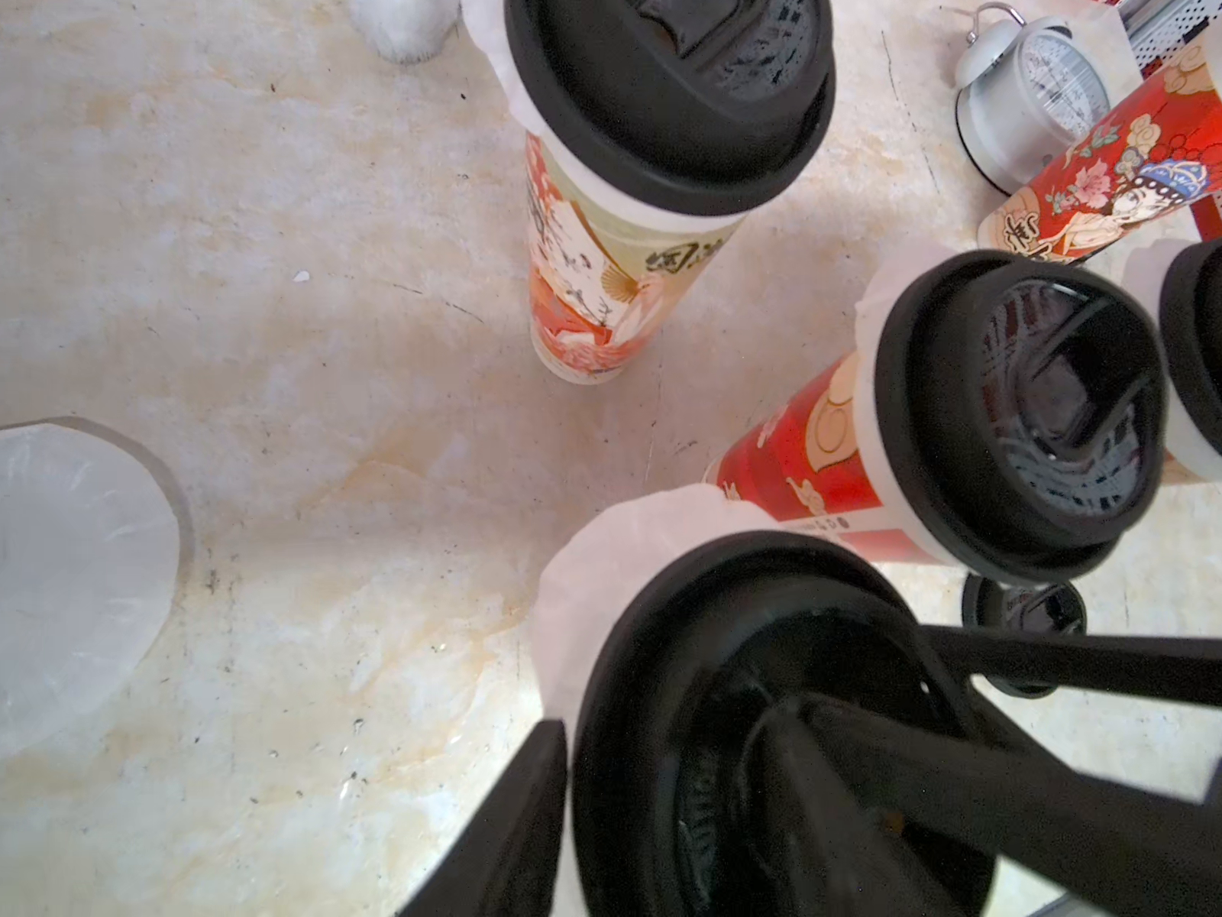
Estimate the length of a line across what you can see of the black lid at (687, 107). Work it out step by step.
Real size ≈ 7.9 cm
Edges: (537, 107), (832, 107)
Size in the image = 832 - 537 = 295 px
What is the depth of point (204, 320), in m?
0.24
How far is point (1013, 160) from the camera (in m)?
0.42
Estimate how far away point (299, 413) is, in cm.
24.3
